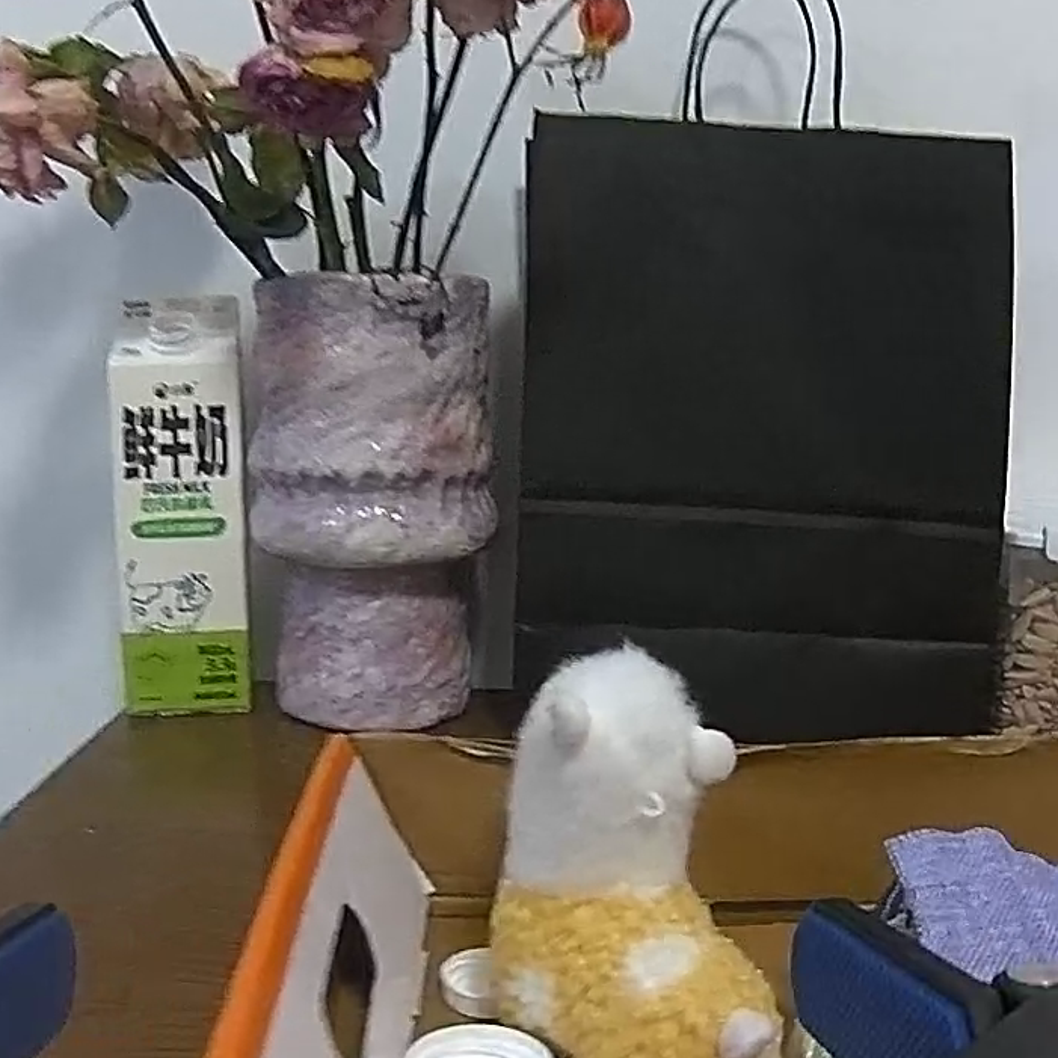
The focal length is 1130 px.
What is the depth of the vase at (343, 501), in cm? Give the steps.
Actual span: about 12.9 cm
Edges: (249, 504), (492, 498)
Apparent span = sqrt((492 - 249)^2 + (504 - 498)^2) = 243 px
Distance from the camera = focal length * actual span / apparent span = 1130 * 12.9 / 243 = 60.0 cm
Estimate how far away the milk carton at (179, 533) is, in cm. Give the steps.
Actual span: about 23.2 cm
Edges: (172, 301), (185, 709)
Apparent span = sqrt((185 - 172)^2 + (709 - 301)^2) = 408 px
Distance from the camera = focal length * actual span / apparent span = 1130 * 23.2 / 408 = 64.3 cm
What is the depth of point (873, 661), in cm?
55.8
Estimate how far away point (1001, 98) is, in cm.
57.6
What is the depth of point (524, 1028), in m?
0.309
